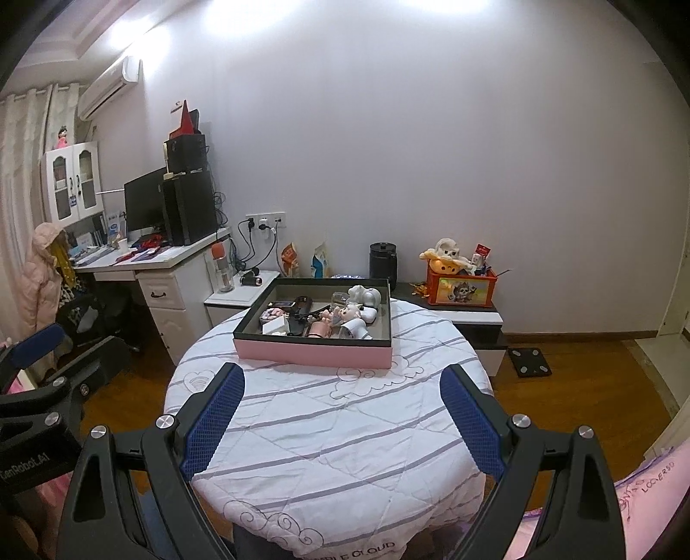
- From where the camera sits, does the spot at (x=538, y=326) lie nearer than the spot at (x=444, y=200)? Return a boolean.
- False
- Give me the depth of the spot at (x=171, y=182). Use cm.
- ~103.0 cm.
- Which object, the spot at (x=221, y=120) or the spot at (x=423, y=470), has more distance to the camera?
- The spot at (x=221, y=120).
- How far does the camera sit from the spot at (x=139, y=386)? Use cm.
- ~124.0 cm.
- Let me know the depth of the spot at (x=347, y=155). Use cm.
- ~118.0 cm.
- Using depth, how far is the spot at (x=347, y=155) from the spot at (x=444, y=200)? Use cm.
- ~52.8 cm.
